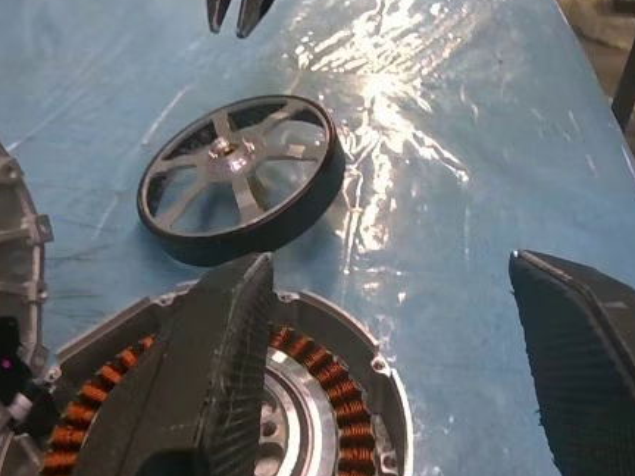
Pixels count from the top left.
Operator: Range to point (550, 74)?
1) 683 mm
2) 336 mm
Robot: 2
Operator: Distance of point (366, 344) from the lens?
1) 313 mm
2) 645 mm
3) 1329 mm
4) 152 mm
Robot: 4
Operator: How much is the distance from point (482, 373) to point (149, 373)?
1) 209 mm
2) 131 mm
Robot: 2
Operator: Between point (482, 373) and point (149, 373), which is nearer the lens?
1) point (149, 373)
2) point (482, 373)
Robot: 1
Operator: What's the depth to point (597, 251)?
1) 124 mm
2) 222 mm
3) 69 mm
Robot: 2
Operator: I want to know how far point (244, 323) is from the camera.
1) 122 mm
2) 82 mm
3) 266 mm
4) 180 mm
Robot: 2
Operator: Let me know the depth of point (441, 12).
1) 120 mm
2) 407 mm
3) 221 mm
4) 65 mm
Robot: 2
